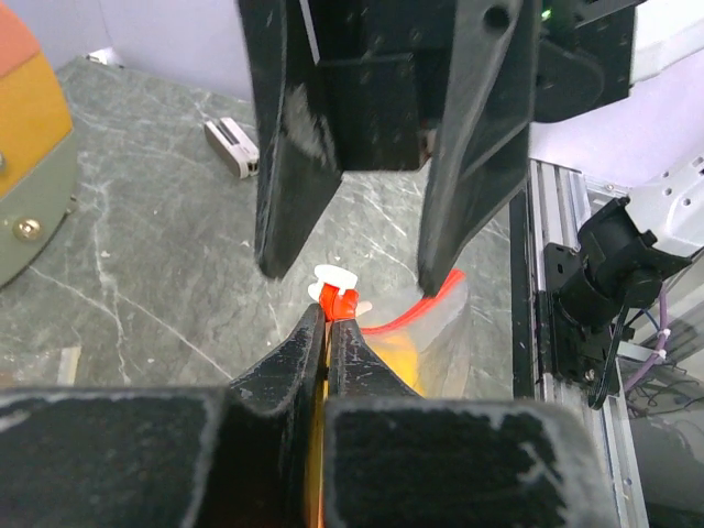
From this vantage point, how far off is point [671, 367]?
It's roughly 95.7 cm from the lens.
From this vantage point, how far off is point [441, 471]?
It's roughly 3.3 cm from the lens.
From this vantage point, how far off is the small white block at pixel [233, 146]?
It's roughly 55.5 cm from the lens.
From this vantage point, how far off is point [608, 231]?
It's roughly 41.2 cm from the lens.
